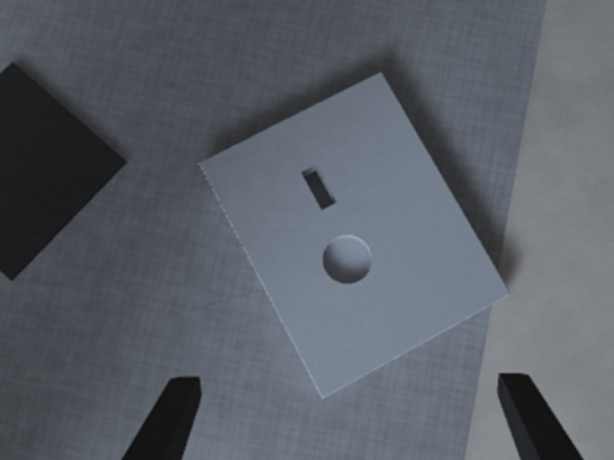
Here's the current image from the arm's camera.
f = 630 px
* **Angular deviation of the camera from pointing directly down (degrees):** 11 deg
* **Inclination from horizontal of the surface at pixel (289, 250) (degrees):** 0 deg
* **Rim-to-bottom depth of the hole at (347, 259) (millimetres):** 5 millimeters
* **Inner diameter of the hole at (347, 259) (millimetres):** 25 millimeters
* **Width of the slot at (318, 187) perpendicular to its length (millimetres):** 9 millimeters
